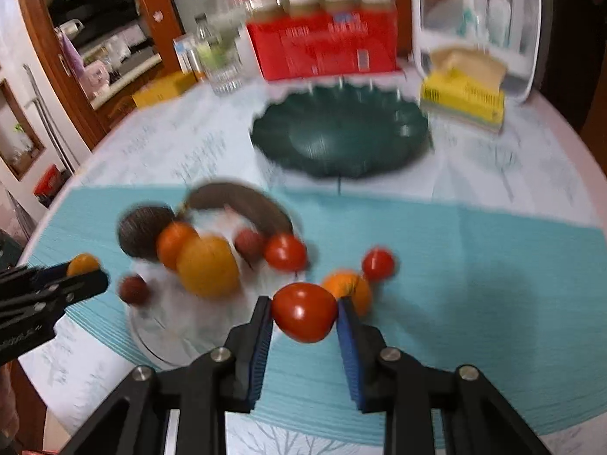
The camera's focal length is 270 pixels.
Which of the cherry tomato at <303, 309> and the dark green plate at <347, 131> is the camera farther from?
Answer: the dark green plate
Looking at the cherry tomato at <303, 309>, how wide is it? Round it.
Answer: 3 cm
